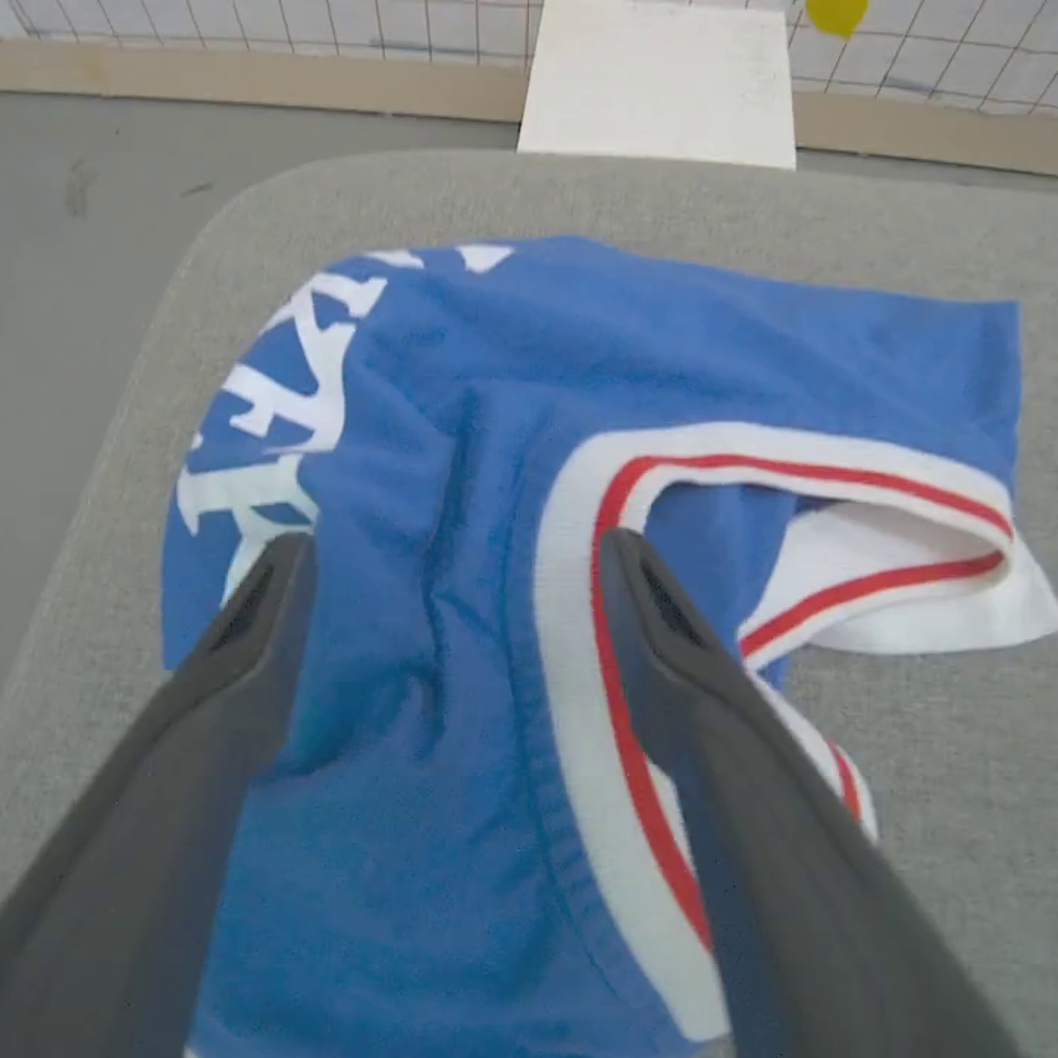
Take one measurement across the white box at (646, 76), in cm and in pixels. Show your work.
True size ≈ 20.4 cm
Opposite edges: (532, 69), (792, 85)
Size in the image = sqrt((792 - 532)^2 + (85 - 69)^2) = 260 px
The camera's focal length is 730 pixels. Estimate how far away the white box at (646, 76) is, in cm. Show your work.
Distance = focal length * true size / size in the image = 730 * 20.4 / 260 = 57.3 cm
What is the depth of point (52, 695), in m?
0.206
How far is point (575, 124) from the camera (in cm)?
55.7
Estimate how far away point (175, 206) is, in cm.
76.2
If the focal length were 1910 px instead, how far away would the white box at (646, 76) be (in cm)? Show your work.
Distance = focal length * true size / size in the image = 1910 * 20.4 / 260 = 149.9 cm
